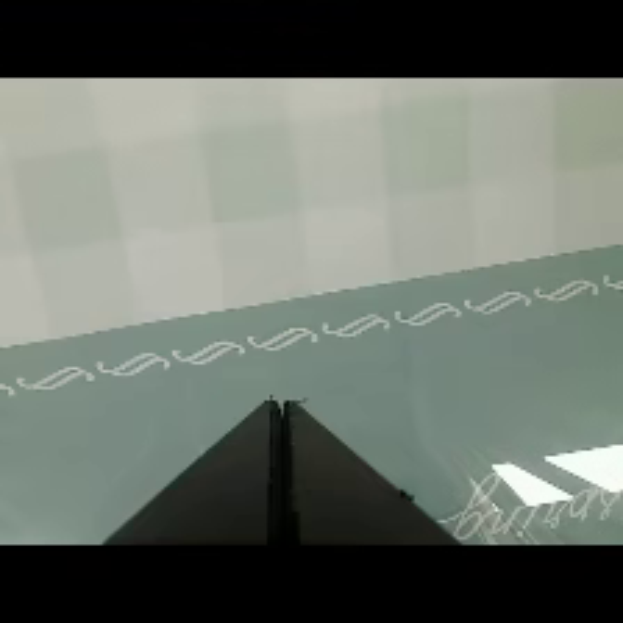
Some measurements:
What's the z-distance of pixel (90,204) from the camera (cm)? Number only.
28.3
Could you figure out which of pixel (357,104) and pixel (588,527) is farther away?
pixel (588,527)
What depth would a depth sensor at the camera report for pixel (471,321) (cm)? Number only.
32.3
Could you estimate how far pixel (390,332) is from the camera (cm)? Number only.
31.9
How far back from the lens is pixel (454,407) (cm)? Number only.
33.5
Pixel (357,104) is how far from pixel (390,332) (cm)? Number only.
10.5
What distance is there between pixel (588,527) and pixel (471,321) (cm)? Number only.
14.2
